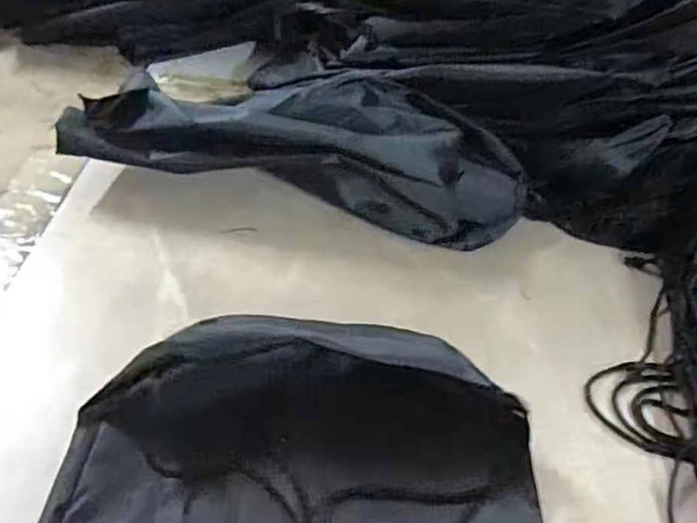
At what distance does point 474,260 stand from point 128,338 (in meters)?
0.31

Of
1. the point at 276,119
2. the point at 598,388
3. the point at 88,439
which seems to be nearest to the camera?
the point at 88,439

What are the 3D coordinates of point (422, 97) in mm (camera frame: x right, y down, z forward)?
(72, -160, 575)

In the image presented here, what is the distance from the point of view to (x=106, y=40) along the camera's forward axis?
0.79m

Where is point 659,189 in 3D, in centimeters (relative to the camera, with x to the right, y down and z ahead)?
(30.5, -7.1, 57.6)

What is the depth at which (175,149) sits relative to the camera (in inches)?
20.80

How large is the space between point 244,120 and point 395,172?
5.67 inches

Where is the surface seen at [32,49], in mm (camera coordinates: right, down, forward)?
(-421, -283, 787)

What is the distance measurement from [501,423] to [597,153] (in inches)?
12.40

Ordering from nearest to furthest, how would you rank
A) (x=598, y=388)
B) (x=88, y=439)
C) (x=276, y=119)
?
(x=88, y=439)
(x=598, y=388)
(x=276, y=119)

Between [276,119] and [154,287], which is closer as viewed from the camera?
[154,287]

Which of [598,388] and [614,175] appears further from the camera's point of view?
[614,175]

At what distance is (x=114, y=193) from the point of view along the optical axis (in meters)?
0.57

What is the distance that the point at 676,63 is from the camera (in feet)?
1.72

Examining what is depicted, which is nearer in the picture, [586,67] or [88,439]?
[88,439]

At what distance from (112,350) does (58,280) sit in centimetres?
8.5

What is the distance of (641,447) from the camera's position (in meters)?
0.42

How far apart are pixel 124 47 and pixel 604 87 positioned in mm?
604

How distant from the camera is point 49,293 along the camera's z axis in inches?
18.34

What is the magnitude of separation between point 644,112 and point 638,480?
335 millimetres

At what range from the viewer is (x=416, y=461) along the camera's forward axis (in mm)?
379

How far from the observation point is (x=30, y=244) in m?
0.52

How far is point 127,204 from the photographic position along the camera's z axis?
555 mm
